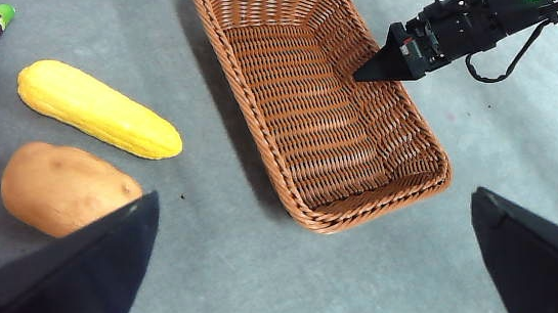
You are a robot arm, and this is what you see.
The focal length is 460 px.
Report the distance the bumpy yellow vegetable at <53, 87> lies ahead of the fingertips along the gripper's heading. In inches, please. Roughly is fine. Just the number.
9
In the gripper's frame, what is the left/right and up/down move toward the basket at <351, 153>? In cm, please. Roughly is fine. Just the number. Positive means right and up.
4, -15
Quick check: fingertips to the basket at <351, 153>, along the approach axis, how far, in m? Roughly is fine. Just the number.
0.33
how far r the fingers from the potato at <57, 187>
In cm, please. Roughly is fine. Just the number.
24
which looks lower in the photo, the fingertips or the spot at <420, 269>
the spot at <420, 269>
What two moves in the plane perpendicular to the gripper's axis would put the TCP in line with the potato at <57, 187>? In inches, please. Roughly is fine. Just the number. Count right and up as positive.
-7, -3
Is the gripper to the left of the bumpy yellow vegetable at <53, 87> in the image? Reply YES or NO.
NO
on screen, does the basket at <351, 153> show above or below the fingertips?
above
